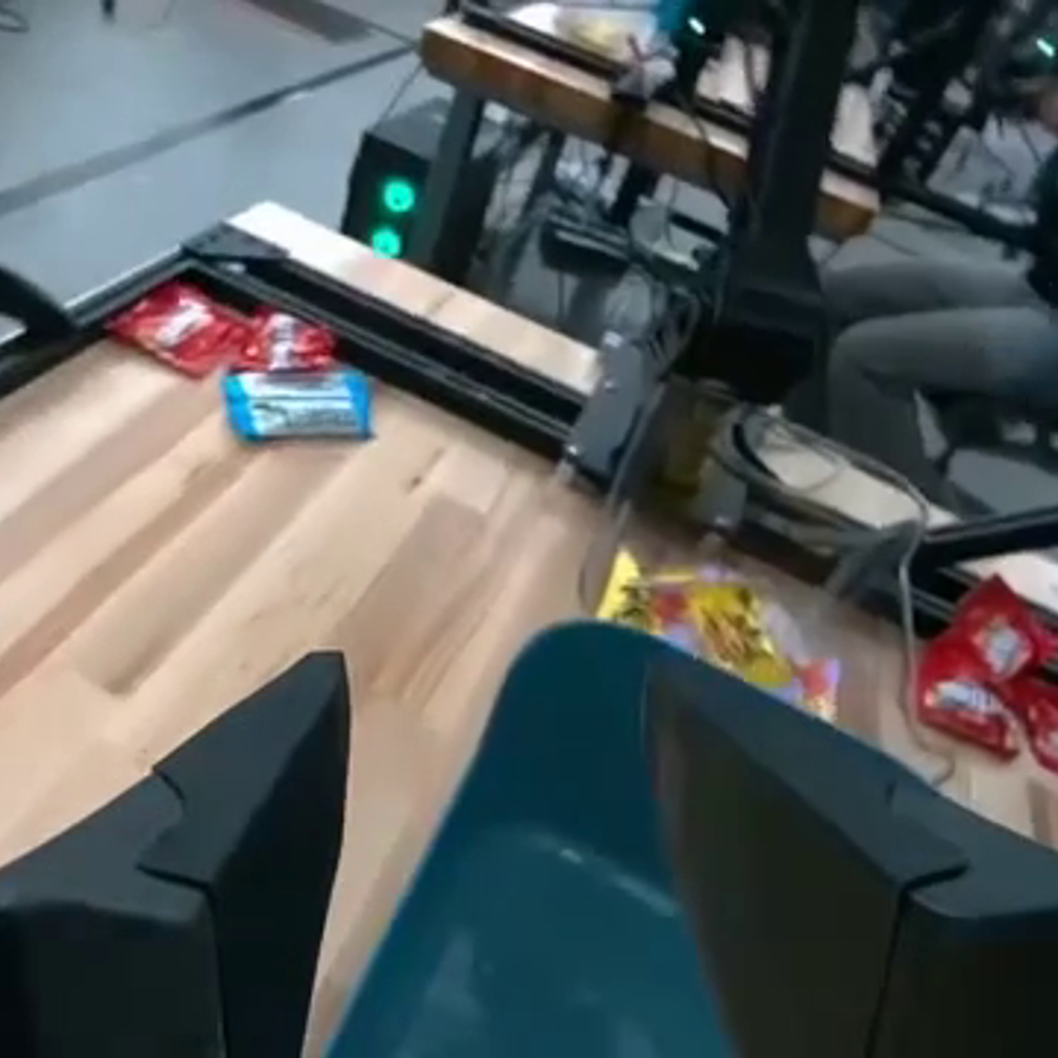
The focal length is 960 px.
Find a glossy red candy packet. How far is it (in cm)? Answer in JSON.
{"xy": [174, 321], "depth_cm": 65.4}
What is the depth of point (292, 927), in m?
0.08
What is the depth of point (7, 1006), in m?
0.04
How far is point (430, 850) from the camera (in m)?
0.33
